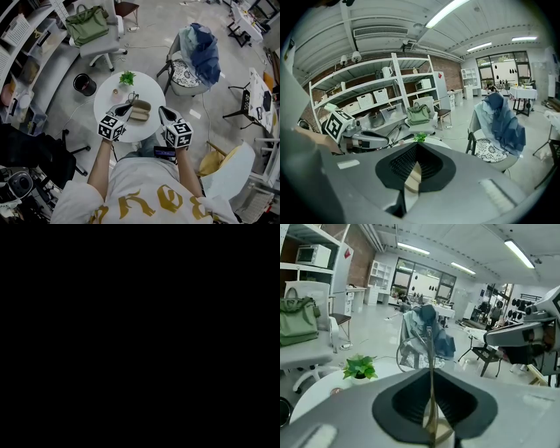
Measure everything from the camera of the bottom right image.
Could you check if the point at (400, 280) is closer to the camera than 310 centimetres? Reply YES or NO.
NO
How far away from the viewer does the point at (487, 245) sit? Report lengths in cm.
about 163 centimetres
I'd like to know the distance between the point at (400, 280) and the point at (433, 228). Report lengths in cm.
about 257 centimetres
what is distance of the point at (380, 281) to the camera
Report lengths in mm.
about 3846 millimetres
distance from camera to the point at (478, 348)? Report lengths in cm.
about 155 centimetres
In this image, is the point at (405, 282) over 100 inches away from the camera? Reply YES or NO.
YES
